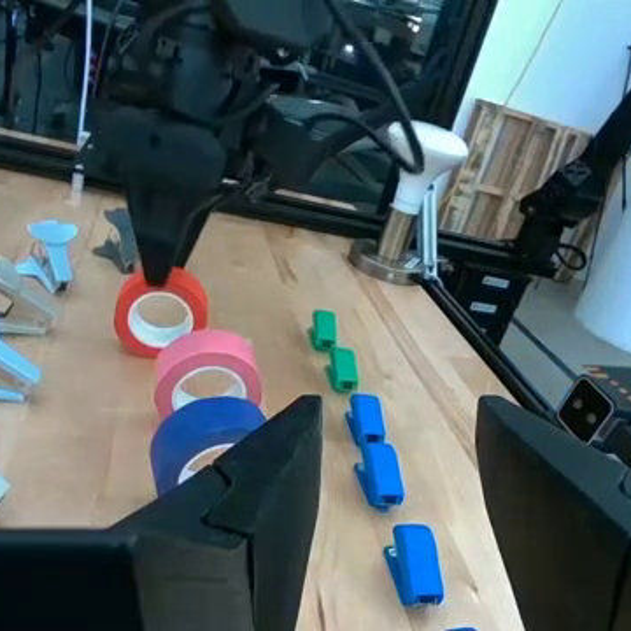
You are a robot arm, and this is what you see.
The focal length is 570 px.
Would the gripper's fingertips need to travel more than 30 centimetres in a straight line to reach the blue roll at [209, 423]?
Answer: No.
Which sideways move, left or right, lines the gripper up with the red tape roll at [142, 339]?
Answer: left
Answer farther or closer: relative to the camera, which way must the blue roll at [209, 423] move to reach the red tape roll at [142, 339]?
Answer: farther
